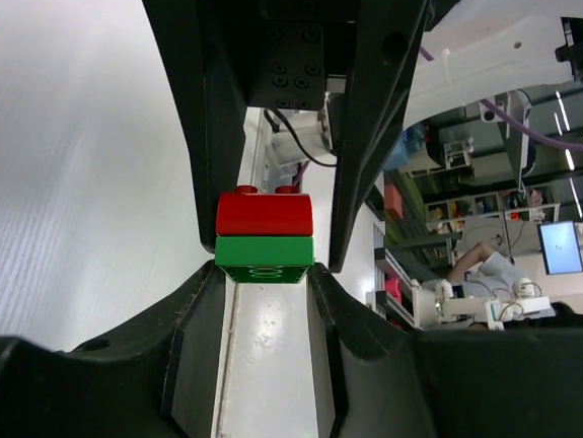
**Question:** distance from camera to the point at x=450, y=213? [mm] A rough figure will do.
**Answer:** 5550 millimetres.

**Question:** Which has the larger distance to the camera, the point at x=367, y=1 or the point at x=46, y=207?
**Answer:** The point at x=46, y=207.

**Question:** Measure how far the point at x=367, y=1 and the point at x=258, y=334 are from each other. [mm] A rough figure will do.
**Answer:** 401 millimetres.

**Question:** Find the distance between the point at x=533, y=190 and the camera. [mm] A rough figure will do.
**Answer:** 5071 millimetres.

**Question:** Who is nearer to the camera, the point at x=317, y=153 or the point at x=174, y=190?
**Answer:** The point at x=174, y=190.

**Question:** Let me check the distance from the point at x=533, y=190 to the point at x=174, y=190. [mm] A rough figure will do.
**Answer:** 5682 millimetres.

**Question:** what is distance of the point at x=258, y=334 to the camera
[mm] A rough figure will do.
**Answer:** 460 millimetres.

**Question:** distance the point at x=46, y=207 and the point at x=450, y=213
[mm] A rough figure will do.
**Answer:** 5795 millimetres.

